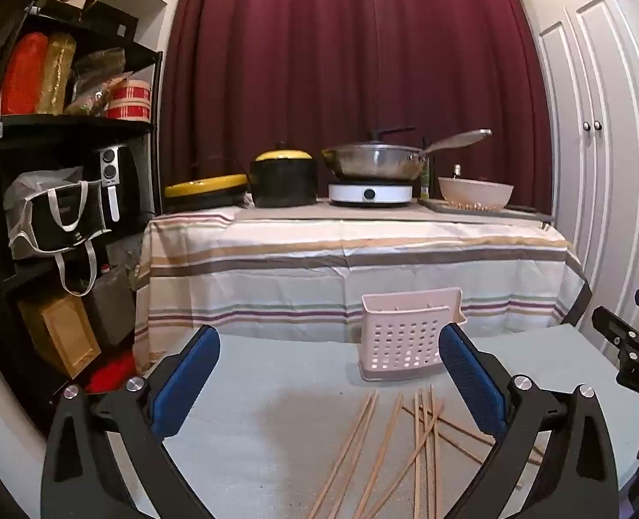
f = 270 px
* **less depth (point (507, 243) vs point (474, 377)):** point (474, 377)
* **point (425, 430) depth estimate:** 31 cm
* **point (218, 231) camera distance:** 66 cm
* **point (354, 118) or point (402, 227) nearer camera:** point (402, 227)
* **point (116, 315) camera distance:** 67 cm
* **Euclidean distance point (354, 118) to point (425, 430):** 110 cm
